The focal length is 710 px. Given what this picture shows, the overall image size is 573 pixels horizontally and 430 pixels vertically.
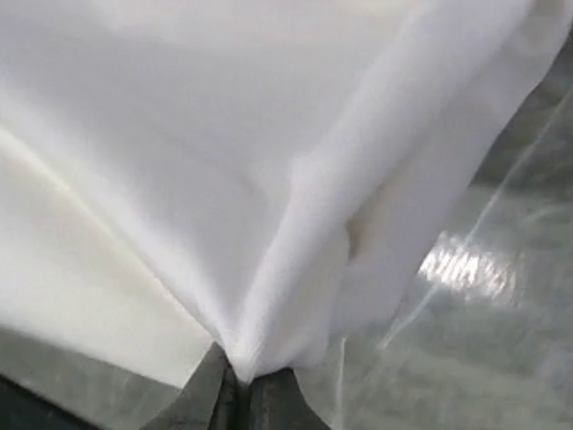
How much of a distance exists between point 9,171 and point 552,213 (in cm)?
17.7

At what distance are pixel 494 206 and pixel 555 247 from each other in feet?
0.09

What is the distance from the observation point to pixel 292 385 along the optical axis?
0.11m

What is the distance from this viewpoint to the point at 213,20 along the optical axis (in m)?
0.27

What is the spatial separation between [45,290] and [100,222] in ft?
0.08

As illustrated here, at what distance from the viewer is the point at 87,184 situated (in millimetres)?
163

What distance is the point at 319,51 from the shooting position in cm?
25.0

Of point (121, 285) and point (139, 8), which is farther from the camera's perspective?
point (139, 8)

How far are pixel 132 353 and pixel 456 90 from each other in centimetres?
10.0

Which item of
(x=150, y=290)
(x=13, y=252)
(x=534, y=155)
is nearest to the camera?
(x=150, y=290)

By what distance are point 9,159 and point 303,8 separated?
130 mm

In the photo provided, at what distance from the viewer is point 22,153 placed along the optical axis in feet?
0.58

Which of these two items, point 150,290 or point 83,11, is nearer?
point 150,290

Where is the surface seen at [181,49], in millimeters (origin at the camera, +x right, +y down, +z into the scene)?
(-39, -60, 263)

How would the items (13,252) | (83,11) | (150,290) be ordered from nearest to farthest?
(150,290)
(13,252)
(83,11)

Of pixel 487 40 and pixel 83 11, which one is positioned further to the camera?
pixel 83 11

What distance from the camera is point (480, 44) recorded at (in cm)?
18.8

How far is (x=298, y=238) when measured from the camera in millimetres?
127

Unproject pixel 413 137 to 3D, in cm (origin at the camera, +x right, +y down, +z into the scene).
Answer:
(2.8, -1.7, 16.1)

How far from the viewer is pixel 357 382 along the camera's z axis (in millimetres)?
296

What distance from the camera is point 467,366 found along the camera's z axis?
27.1 cm

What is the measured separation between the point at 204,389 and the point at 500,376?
182 mm

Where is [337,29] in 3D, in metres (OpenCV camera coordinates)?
(0.018, -0.065, 0.254)
